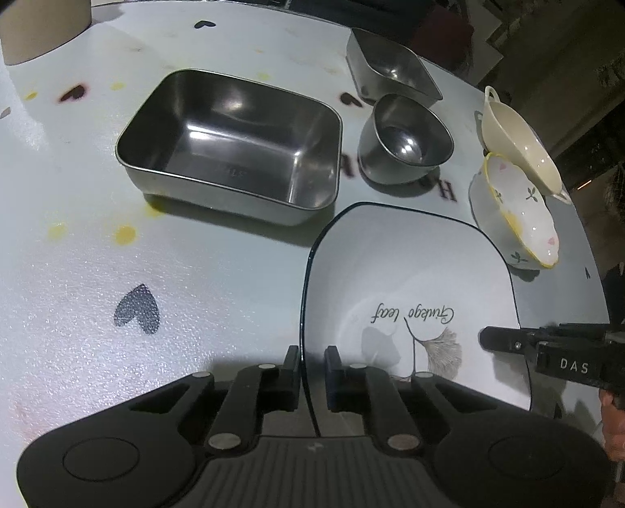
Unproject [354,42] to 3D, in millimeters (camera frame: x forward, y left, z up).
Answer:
(311, -51, 266)

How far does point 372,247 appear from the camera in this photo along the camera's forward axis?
0.19 m

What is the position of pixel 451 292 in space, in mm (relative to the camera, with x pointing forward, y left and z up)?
(213, -106, -27)

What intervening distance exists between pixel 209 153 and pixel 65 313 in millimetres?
153

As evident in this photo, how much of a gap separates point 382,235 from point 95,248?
185 millimetres

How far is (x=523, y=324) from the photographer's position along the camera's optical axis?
26.6 centimetres

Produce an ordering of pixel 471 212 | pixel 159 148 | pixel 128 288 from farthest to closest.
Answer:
pixel 471 212 → pixel 159 148 → pixel 128 288

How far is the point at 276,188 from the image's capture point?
222 mm

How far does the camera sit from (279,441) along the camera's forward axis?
56 millimetres

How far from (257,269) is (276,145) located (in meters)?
0.11

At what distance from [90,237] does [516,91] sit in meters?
3.40

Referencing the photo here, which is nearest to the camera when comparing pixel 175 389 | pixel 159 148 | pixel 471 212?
pixel 175 389

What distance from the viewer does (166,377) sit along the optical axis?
0.14 metres

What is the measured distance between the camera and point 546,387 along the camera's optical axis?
0.25 metres

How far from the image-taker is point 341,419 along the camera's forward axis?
0.436ft

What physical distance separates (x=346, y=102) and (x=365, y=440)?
0.33 meters

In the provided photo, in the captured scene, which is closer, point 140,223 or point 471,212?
point 140,223

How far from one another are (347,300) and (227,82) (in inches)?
7.17

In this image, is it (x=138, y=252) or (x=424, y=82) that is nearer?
(x=138, y=252)

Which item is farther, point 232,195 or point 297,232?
point 297,232

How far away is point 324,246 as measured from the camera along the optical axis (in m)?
0.17

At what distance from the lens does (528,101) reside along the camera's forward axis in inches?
83.56

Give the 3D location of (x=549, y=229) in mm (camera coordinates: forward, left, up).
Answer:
(302, -302, 41)
